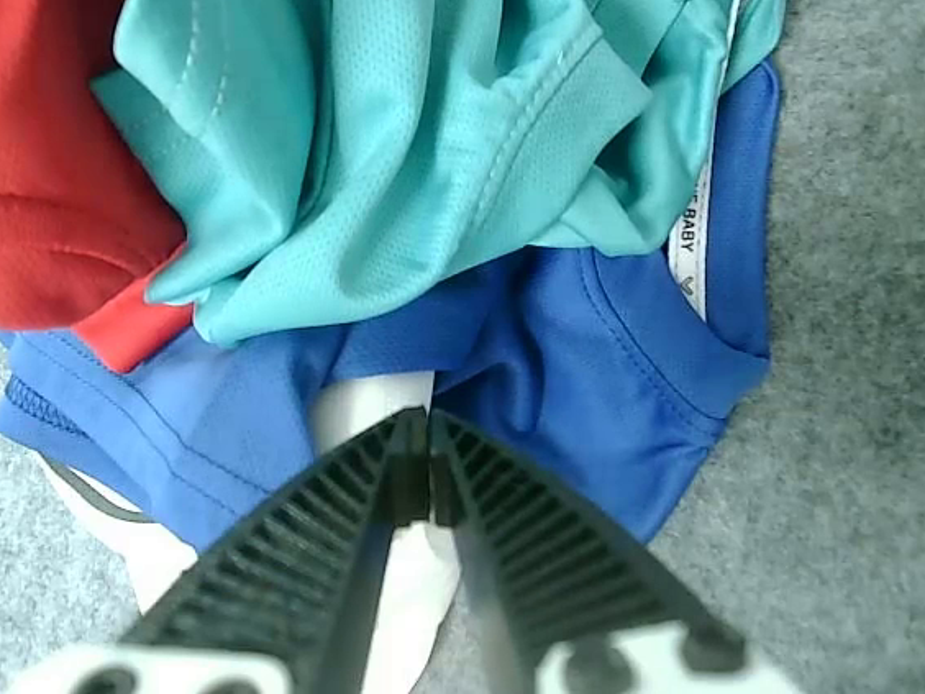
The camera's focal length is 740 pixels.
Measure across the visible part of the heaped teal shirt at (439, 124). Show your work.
Physical size ≈ 14.1 cm
Edges: (117, 124), (712, 124)
Apparent size = 712 - 117 = 595 px
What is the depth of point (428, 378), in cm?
18.1
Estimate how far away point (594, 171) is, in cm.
16.8
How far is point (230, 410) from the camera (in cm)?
15.9
